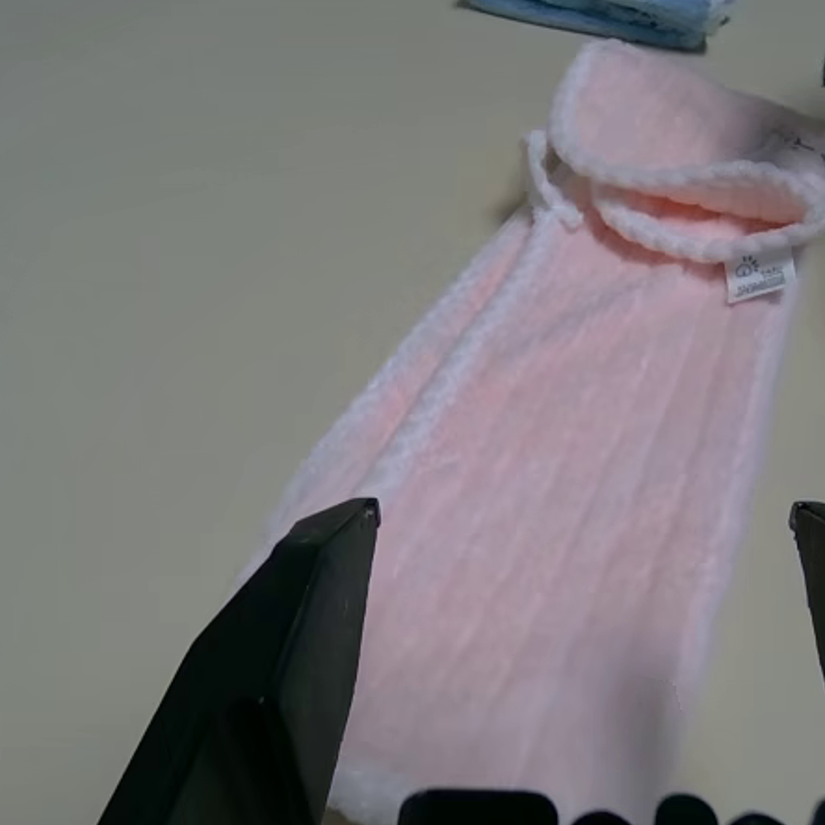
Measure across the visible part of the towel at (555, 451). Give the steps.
Actual span ~ 13.1 cm
Edges: (361, 392), (745, 510)
Span in the image = sqrt((745 - 361)**2 + (510 - 392)**2) = 402 px
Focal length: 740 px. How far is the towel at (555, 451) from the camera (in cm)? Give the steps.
Depth = focal length * actual span / span in the image = 740 * 13.1 / 402 = 24.1 cm
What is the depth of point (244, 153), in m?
0.359
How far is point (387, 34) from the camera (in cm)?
46.4
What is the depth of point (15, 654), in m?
0.189
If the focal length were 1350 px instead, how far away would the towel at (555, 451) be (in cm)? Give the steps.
Depth = focal length * actual span / span in the image = 1350 * 13.1 / 402 = 44.0 cm
